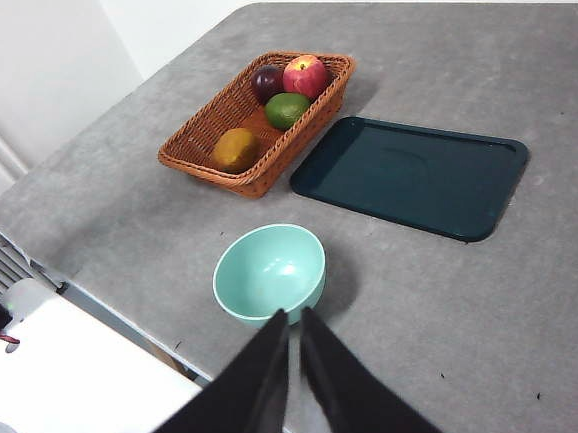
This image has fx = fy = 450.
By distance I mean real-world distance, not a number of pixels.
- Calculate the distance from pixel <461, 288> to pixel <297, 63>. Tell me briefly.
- Around 41.4 cm, point to point.
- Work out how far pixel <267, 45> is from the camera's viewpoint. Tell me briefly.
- Roughly 93.0 cm.
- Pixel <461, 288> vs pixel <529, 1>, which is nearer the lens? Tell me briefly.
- Pixel <461, 288>, by the look of it.
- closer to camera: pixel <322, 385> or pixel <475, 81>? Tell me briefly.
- Pixel <322, 385>, I think.
